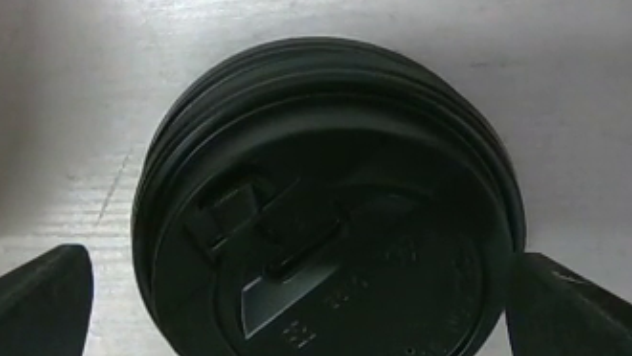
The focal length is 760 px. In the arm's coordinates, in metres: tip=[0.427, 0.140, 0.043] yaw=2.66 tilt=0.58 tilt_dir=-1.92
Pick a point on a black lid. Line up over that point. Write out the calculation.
Black lid: pixel (328, 228)
Going straight down, the gripper lands at: (300, 247)
Gap right in the image ≈ 0.006 m
Gap up in the image ≈ 0.003 m
Image right, in the arm's axes = (cos(yaw), sin(yaw)) = (cos(2.66), sin(2.66)) = (-0.886, 0.463)
Image up, in the arm's axes = (-sin(yaw), cos(yaw)) = (-0.463, -0.886)
Move = gap right * image right + gap up * image up = 0.006 * (-0.886, 0.463) + 0.003 * (-0.463, -0.886) = (-0.007, 0.000) m
Goal = tip + move = (0.427, 0.140) + (-0.007, 0.000) = (0.420, 0.140) m
Distance to move = sqrt((-0.007)^2 + 0.000^2) = 0.007 m
Already lined up (within 0.02 m)? 0.007 < 0.02, so yes
